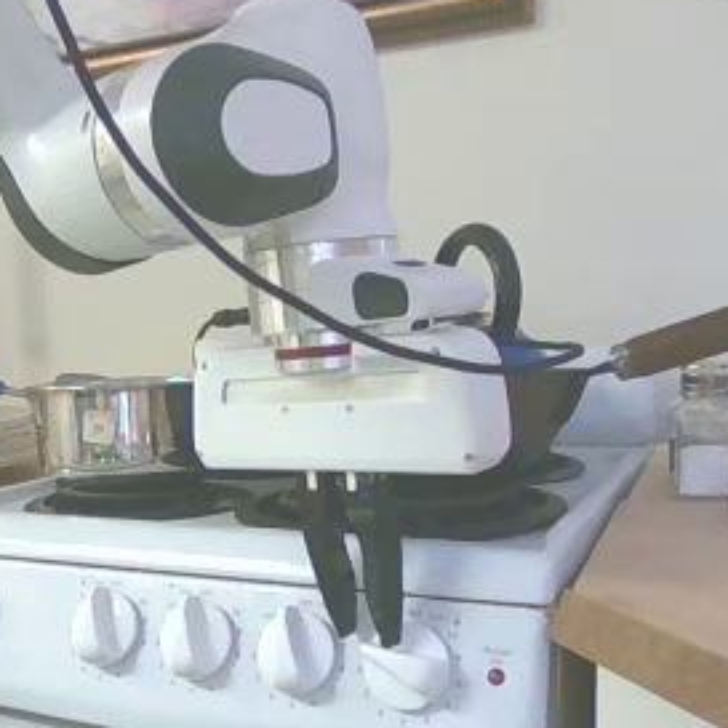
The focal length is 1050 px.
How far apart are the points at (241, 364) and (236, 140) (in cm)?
16.8
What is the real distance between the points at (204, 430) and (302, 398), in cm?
8.1
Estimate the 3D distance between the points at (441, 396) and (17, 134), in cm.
25.7
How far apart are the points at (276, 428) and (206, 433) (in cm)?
5.6
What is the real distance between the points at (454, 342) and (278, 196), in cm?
11.3
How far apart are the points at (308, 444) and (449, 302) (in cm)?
11.8
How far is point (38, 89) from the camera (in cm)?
55.4
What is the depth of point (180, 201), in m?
0.485
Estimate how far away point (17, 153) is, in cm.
55.0
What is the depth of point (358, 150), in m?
0.547
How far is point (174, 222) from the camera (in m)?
0.500
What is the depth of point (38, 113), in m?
0.551
